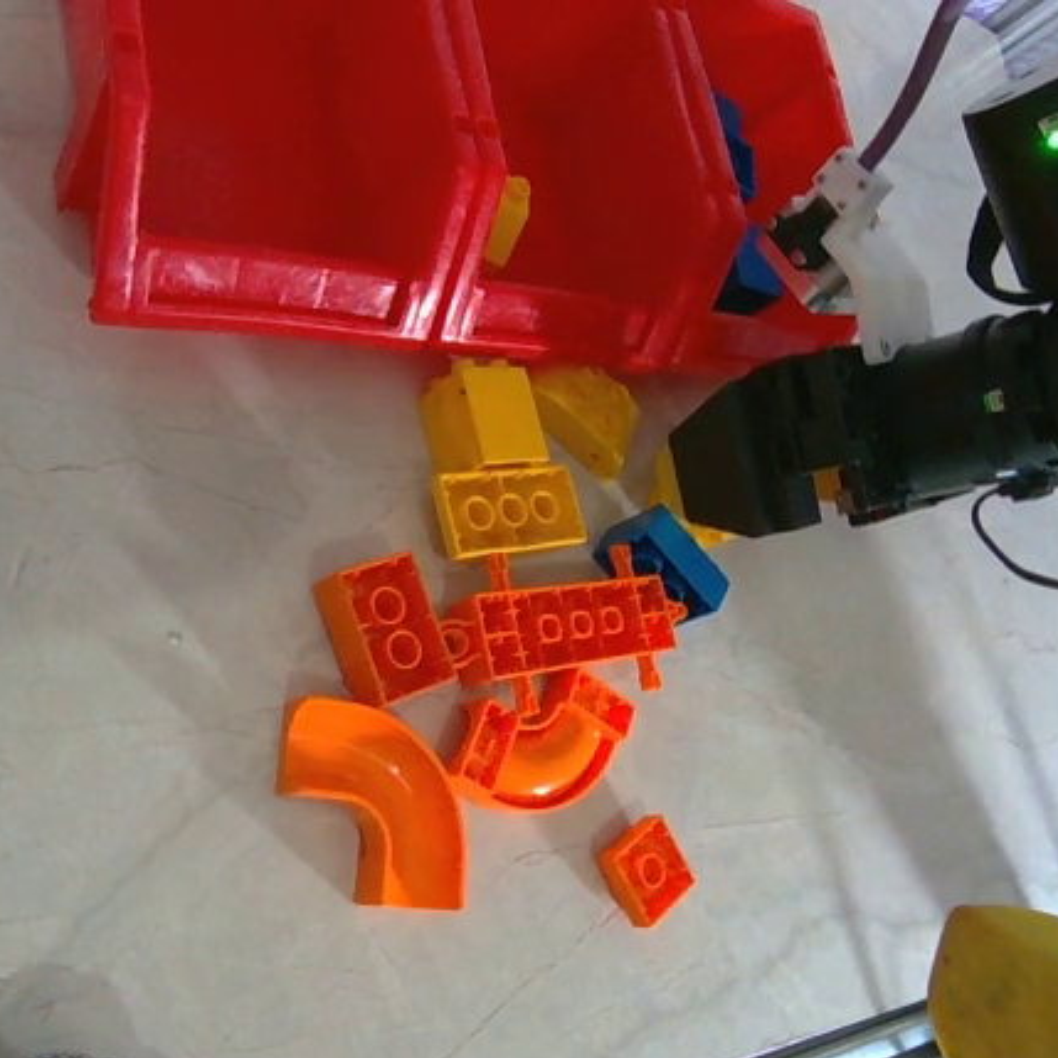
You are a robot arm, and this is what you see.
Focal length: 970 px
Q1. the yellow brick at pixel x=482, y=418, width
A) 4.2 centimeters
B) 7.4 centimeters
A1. A)

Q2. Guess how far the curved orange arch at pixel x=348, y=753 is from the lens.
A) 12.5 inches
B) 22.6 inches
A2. A)

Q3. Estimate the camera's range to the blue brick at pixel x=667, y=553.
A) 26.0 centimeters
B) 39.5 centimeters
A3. B)

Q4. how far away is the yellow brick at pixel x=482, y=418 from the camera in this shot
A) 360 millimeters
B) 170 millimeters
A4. A)

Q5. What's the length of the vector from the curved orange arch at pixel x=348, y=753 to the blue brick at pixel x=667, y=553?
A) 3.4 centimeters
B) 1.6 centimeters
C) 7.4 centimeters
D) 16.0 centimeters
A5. D)

